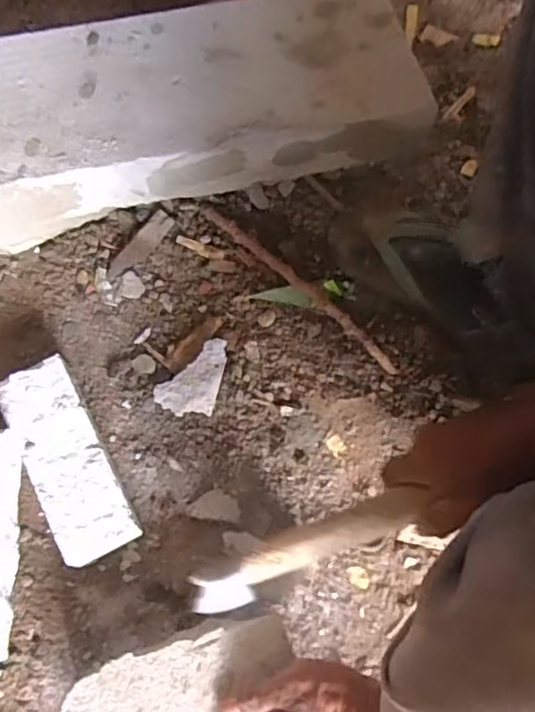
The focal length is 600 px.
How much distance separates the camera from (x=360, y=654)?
58.9 cm

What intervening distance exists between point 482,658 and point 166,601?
388 millimetres

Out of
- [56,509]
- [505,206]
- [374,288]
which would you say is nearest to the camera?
[505,206]

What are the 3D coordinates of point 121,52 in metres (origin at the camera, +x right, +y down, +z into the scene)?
(-0.153, -0.317, 0.591)

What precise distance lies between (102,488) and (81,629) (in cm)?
13.1

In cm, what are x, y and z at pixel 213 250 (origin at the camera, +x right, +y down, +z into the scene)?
(-6.4, -12.5, 68.9)

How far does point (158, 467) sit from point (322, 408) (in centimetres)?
18.2

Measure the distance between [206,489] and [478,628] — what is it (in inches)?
14.68

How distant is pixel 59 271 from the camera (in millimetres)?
665

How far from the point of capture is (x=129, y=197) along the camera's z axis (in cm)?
59.8

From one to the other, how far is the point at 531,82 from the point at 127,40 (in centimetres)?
39.6

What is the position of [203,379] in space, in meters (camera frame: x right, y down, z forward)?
(-0.068, 0.024, 0.624)

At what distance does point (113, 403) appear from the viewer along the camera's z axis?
2.067 ft

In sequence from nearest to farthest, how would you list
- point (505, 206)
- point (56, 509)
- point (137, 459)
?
1. point (505, 206)
2. point (56, 509)
3. point (137, 459)

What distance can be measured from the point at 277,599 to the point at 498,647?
35.5 centimetres

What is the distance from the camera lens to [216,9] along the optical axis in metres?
0.602

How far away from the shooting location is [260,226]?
72.3 cm

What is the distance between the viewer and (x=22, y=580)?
1.873 ft

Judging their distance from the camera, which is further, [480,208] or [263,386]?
[263,386]

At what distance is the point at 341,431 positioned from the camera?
2.105 ft

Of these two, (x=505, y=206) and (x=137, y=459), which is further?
(x=137, y=459)

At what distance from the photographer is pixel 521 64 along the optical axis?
439mm

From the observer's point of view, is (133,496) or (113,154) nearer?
(113,154)
